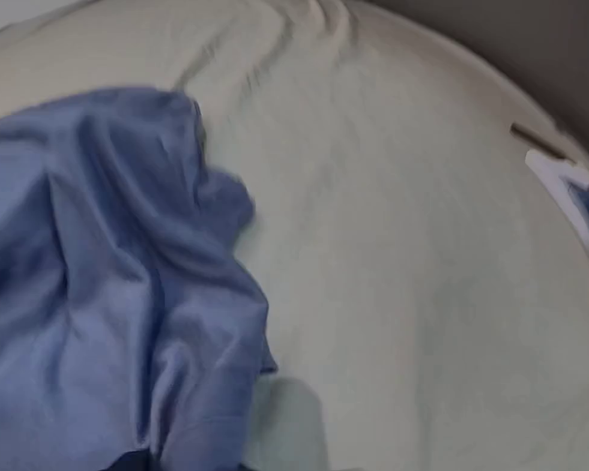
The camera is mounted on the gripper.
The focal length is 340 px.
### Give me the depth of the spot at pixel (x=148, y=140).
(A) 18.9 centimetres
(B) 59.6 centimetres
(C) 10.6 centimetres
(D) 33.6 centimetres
(A)

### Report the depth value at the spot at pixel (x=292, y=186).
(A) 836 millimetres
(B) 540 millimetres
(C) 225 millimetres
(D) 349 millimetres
(C)

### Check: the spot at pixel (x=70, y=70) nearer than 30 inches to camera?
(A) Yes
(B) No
(A)

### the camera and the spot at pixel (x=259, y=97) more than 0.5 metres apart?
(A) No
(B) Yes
(A)

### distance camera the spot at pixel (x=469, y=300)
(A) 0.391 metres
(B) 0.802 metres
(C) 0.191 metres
(C)

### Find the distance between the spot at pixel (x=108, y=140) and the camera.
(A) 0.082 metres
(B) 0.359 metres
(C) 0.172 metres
(C)

